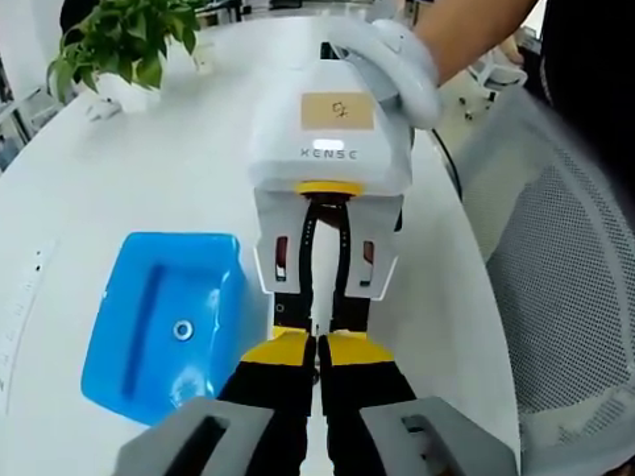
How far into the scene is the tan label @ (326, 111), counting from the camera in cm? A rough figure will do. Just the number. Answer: 9
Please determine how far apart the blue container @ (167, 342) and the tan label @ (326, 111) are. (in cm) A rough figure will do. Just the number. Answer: 24
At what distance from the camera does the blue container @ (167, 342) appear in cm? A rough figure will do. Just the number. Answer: 21
